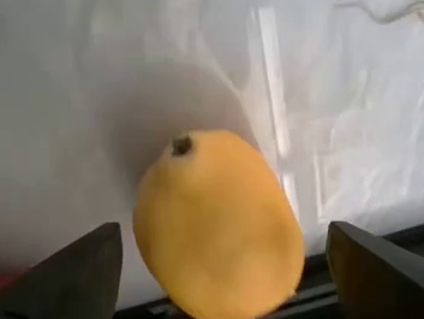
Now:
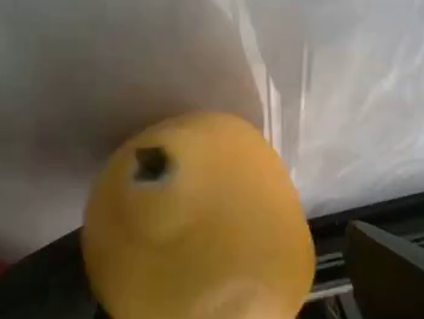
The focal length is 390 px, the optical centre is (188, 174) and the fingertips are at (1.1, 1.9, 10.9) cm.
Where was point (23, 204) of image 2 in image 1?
[78, 218]
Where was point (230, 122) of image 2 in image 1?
[232, 135]
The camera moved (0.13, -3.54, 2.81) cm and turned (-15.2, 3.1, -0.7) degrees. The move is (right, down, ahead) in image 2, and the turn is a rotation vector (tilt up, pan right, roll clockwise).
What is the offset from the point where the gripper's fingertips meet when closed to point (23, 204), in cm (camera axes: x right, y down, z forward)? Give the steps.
In image 1: (78, 218)
Lens distortion: small
With the camera's turn undone = (78, 218) rotated by (15.2, -3.1, 0.7) degrees = (54, 112)
Shift in y = 112 − 204 = -92 px
Pixels from centre = 112 − 174 = -62 px
Depth = (focal length × move down − pixels from centre × move ahead) / shift = (390 × (-3.54) − (-62) × 2.81) / (-92) = (-1380.6 − (-174.22)) / (-92) = -1206.38 / (-92) = 13.1 cm
Right of the camera = (x − centre x) × depth / focal length = (23 − 188) × 13.1 / 390 = -5.5 cm
Down from the camera = (y − centre y) × depth / focal length = (204 − 174) × 13.1 / 390 = 1.0 cm
From the fingertips = (right, down, depth) − fingertips = (-5.5, 1.0, 13.1) − (1.1, 1.9, 10.9) = (-6.6, -0.9, 2.2) cm
If I closed now, would that point be between the fingertips? no
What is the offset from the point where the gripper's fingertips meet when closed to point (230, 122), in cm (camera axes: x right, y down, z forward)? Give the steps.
In image 1: (232, 135)
Lens distortion: small
With the camera's turn undone = (232, 135) rotated by (15.2, -3.1, 0.7) degrees = (214, 26)
Shift in y = 26 − 122 = -96 px
Pixels from centre = 26 − 174 = -148 px
Depth = (focal length × move down − pixels from centre × move ahead) / shift = (390 × (-3.54) − (-148) × 2.81) / (-96) = (-1380.6 − (-415.88)) / (-96) = -964.72 / (-96) = 10.0 cm
Right of the camera = (x − centre x) × depth / focal length = (230 − 188) × 10.0 / 390 = 1.1 cm
Down from the camera = (y − centre y) × depth / focal length = (122 − 174) × 10.0 / 390 = -1.3 cm
From the fingertips = (right, down, depth) − fingertips = (1.1, -1.3, 10.0) − (1.1, 1.9, 10.9) = (0.0, -3.2, -0.9) cm
If I closed now, would that point be between the fingertips? no
